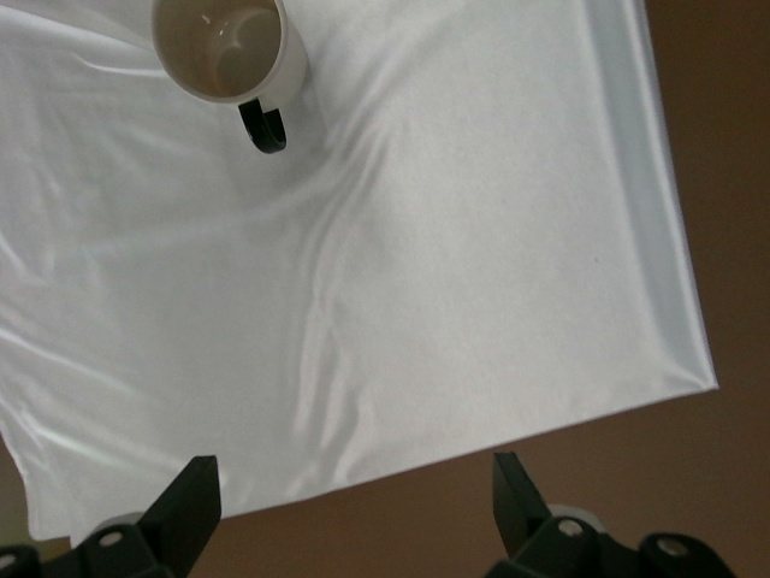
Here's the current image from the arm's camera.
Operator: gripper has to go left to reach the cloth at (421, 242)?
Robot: No.
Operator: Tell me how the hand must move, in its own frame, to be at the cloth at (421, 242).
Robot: Right 4.4 cm; up 7.3 cm; forward 26.6 cm.
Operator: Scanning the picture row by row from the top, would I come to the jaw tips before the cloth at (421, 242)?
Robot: No.
